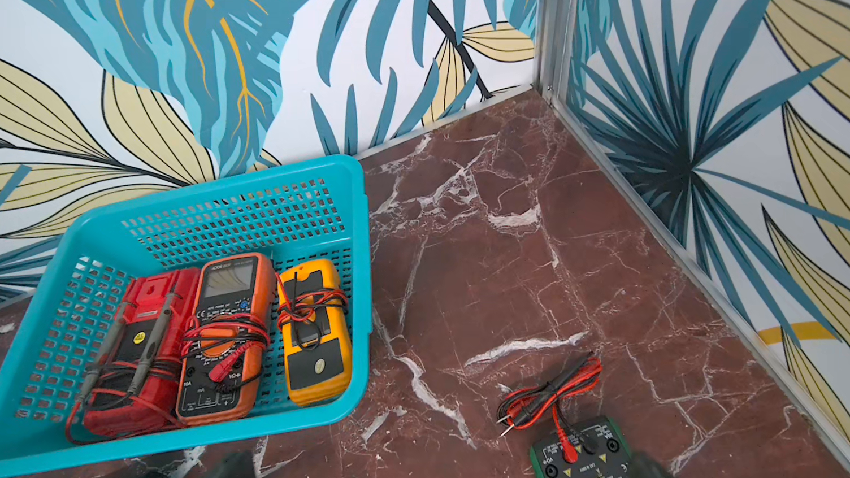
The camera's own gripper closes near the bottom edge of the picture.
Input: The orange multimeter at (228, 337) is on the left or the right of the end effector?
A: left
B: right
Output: A
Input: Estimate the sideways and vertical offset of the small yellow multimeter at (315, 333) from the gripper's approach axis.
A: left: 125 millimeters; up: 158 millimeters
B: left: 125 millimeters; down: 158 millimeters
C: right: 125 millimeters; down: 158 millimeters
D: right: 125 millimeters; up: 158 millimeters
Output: B
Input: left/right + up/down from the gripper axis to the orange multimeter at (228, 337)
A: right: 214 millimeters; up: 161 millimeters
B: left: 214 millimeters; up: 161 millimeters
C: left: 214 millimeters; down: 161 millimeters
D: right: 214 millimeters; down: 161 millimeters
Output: C
